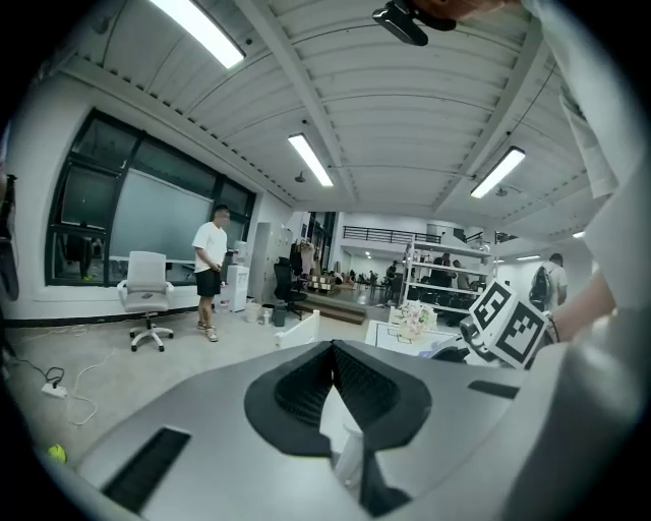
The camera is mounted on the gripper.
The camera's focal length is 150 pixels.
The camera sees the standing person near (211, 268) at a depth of 154 centimeters.
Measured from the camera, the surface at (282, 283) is 285 centimeters away.
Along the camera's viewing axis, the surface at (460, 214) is 288 centimeters out.
